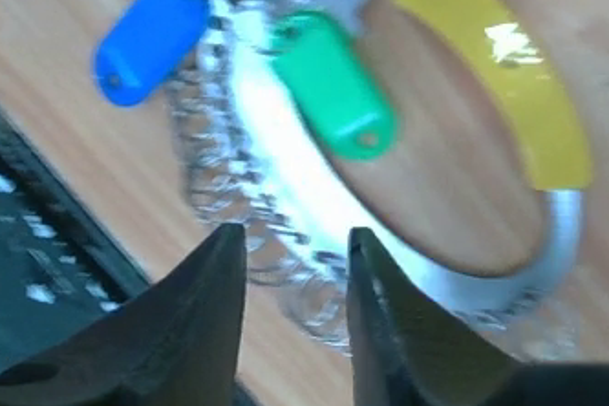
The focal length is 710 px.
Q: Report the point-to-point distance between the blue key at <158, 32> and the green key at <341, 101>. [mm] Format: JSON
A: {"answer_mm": 56}
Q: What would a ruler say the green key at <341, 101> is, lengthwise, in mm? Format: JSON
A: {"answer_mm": 48}
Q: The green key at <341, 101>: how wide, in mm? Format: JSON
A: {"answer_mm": 23}
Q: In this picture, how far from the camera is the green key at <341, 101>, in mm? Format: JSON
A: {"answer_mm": 203}
